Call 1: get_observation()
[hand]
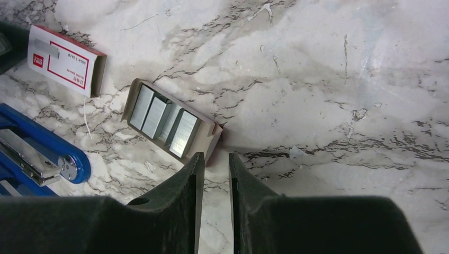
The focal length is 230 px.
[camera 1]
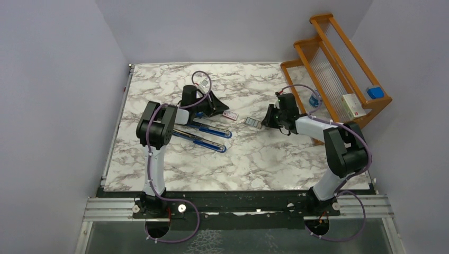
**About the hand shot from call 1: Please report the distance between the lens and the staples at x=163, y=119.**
18.0 cm

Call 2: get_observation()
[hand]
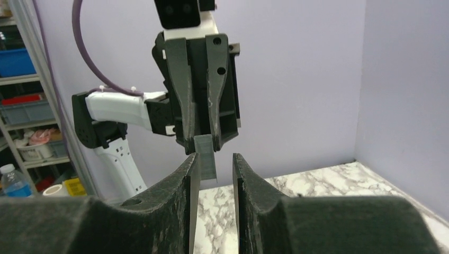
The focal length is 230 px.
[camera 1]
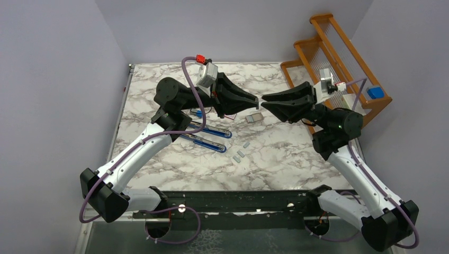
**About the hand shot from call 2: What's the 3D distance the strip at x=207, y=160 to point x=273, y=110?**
70.8 cm

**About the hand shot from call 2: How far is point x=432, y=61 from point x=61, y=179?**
295.6 cm

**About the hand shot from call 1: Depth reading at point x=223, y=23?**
15.0 cm

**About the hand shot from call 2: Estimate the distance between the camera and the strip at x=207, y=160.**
16.1 cm

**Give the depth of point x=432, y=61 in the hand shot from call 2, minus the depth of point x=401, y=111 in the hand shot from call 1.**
45.7 cm

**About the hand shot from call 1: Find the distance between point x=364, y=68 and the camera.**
12.5 cm

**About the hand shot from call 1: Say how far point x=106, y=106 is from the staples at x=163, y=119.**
6.4 cm

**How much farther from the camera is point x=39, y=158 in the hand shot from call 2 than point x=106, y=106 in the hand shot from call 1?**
191.5 cm

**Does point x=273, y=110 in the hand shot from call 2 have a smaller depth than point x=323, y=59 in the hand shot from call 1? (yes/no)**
no

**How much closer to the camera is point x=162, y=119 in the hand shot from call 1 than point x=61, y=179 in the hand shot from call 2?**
219.2 cm

